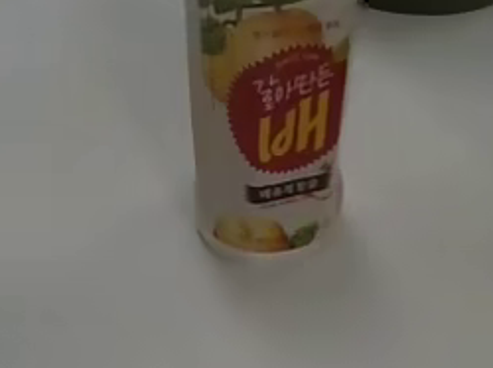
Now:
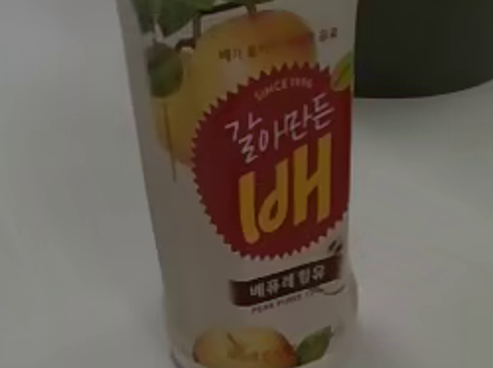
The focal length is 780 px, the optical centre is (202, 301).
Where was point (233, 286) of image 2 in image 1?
[248, 189]
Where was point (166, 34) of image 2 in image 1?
[217, 12]
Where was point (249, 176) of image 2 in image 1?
[267, 118]
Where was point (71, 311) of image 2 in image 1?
[123, 187]
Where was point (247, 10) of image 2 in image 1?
[275, 9]
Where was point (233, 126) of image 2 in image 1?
[258, 83]
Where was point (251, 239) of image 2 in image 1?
[264, 159]
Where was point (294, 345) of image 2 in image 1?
[289, 234]
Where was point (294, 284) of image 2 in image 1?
[293, 191]
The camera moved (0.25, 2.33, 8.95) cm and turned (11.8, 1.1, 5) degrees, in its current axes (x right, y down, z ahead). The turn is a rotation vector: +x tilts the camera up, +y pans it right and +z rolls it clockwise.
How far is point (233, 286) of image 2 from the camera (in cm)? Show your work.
Match in image 1: (248, 189)
Lens distortion: small
Corrected for the turn = (248, 189) rotated by (-11.8, -1.1, -5) degrees = (230, 347)
Disparity in y = 347 - 286 = 61 px
Pixels from centre = 347 - 301 = 46 px
Depth = (focal length * move down - pixels from centre * move ahead) / disparity = (780 * 2.33 - 46 * 8.95) / 61 = (1817.4 - 411.7) / 61 = 1405.7 / 61 = 23.0 cm
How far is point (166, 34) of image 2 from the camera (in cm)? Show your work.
Match in image 1: (217, 12)
Lens distortion: small
Corrected for the turn = (217, 12) rotated by (-11.8, -1.1, -5) degrees = (184, 184)
Disparity in y = 184 - 34 = 150 px
Pixels from centre = 184 - 301 = -117 px
Depth = (focal length * move down - pixels from centre * move ahead) / disparity = (780 * 2.33 - (-117) * 8.95) / 150 = (1817.4 - (-1047.15)) / 150 = 2864.55 / 150 = 19.1 cm
